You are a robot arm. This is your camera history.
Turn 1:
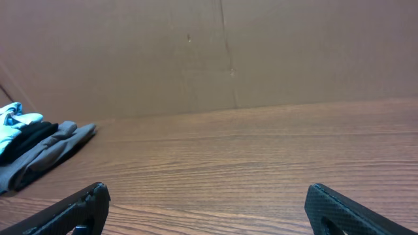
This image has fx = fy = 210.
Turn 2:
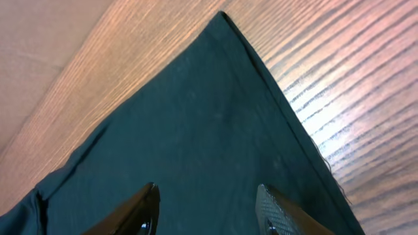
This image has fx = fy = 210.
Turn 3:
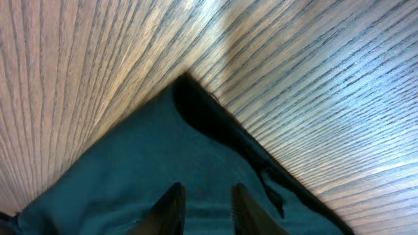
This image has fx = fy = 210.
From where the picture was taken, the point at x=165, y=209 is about 0.07 m away.
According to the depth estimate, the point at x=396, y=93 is 0.10 m from the camera.
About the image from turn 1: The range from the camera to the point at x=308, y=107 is 0.56 m.
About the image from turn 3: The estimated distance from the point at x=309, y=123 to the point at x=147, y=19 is 0.11 m.
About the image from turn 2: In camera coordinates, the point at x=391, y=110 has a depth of 0.14 m.
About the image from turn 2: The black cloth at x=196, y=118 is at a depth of 0.22 m.
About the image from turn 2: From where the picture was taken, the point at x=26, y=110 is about 0.42 m away.
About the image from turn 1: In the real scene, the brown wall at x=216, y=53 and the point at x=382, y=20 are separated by 0.38 m, point to point.
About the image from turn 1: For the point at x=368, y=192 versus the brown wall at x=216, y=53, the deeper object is the brown wall at x=216, y=53.
